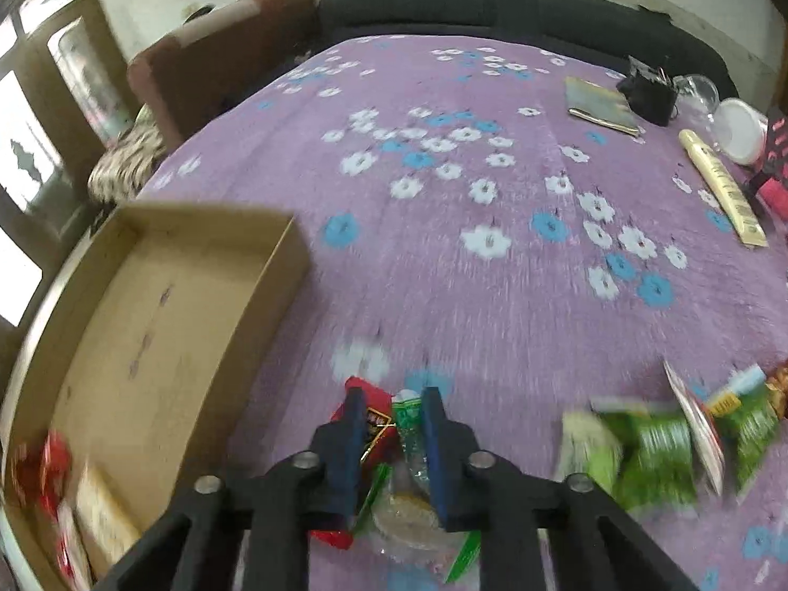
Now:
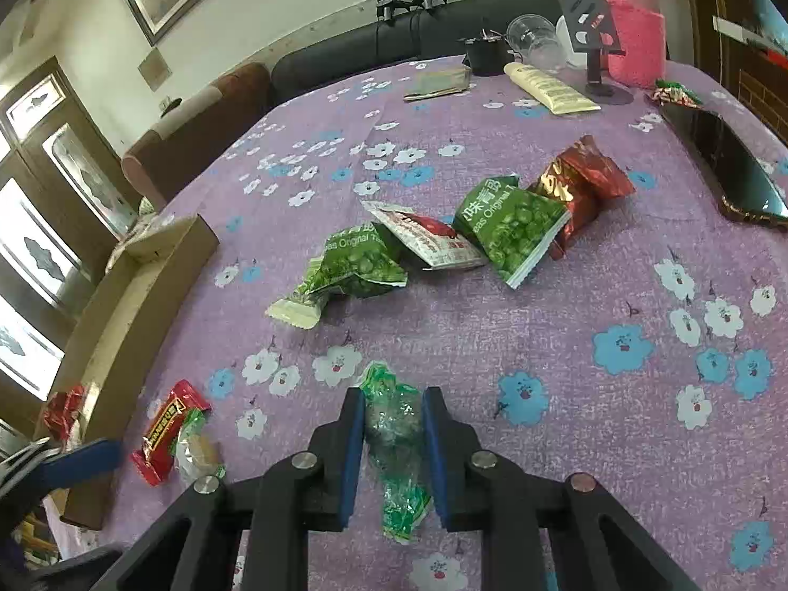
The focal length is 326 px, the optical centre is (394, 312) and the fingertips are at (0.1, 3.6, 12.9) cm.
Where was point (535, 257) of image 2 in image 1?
[753, 475]
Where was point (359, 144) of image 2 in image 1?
[559, 176]
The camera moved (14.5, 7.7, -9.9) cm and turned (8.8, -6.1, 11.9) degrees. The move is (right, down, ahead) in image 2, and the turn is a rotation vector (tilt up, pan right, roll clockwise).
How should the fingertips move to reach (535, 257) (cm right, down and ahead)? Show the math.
Same point in image 1: (753, 475)
Lens distortion: too large to triangulate
Depth ≈ 13.7 cm
Right of the camera ≈ 6.4 cm
Down from the camera ≈ -2.5 cm
From the fingertips = (right, down, depth) - fingertips = (6.4, -2.5, 13.7) - (0.1, 3.6, 12.9) = (6.3, -6.1, 0.8) cm
Would the fingertips close on that exact spot? no
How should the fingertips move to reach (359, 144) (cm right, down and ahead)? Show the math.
Same point in image 1: (559, 176)
Lens distortion: too large to triangulate
Depth ≈ 29.7 cm
Right of the camera ≈ -3.5 cm
Down from the camera ≈ -16.9 cm
From the fingertips = (right, down, depth) - fingertips = (-3.5, -16.9, 29.7) - (0.1, 3.6, 12.9) = (-3.6, -20.5, 16.8) cm
Would the fingertips close on that exact spot? no
